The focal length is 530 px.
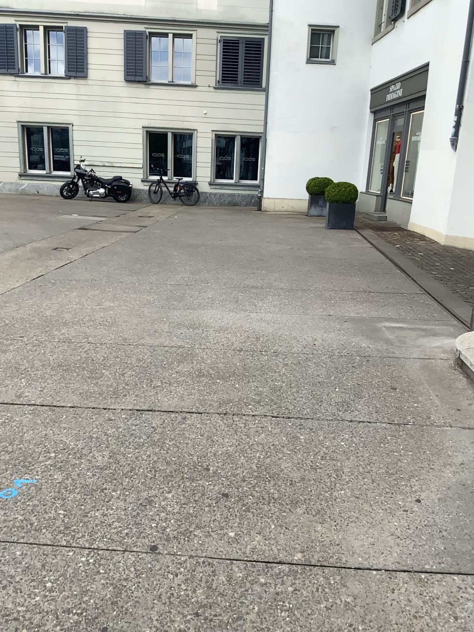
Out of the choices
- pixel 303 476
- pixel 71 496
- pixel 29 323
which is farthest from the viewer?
pixel 29 323

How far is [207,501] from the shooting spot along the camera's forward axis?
88.6 inches

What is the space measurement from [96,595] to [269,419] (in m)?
1.43

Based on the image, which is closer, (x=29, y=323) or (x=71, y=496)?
(x=71, y=496)

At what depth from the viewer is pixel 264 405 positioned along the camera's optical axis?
10.4 ft

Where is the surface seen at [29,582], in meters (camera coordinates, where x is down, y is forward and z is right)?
(0.93, 1.79, -0.70)

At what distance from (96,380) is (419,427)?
2.00 meters

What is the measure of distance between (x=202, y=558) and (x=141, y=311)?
10.4 feet

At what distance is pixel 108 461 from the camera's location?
251cm

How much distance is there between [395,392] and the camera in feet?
11.1

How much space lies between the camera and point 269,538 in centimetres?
204

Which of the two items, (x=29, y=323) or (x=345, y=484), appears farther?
(x=29, y=323)

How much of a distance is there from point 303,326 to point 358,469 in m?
2.23

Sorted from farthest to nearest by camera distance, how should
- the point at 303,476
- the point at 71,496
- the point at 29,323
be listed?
the point at 29,323 → the point at 303,476 → the point at 71,496

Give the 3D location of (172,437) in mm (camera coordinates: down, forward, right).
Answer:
(672, 2770, -332)

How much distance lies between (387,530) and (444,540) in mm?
215

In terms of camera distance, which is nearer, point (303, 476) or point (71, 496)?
point (71, 496)

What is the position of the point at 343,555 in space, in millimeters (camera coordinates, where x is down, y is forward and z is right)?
(913, 1952, 397)

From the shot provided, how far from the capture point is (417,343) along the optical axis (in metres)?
4.28

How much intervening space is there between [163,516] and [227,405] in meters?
1.08

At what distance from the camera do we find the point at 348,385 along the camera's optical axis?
137 inches

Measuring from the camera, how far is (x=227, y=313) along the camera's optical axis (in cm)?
492

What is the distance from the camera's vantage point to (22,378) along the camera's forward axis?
345 centimetres
